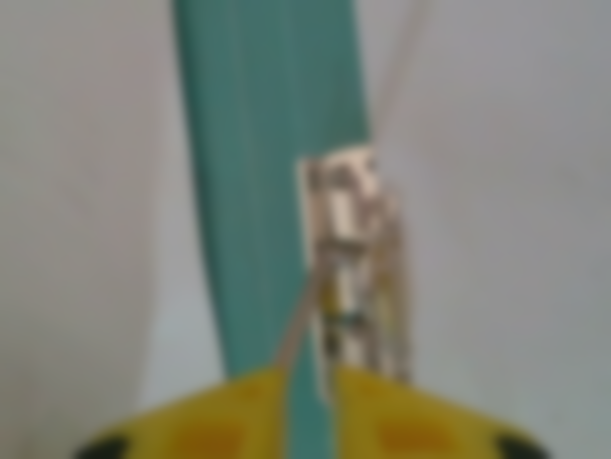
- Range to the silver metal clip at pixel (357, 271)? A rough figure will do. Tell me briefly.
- Roughly 0.15 meters from the viewpoint.
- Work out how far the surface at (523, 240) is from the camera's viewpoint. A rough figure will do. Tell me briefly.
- Approximately 0.13 meters.
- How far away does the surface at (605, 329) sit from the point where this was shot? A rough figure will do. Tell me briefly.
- About 0.13 meters from the camera.
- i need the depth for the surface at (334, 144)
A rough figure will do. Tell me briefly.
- Somewhere near 0.15 meters.
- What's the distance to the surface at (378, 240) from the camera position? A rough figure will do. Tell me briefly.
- That's 0.15 meters.
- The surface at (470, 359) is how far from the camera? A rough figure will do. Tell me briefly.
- Roughly 0.14 meters.
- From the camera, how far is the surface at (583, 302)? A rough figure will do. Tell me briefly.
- Its depth is about 0.13 meters.
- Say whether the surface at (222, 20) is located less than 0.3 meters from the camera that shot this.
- Yes
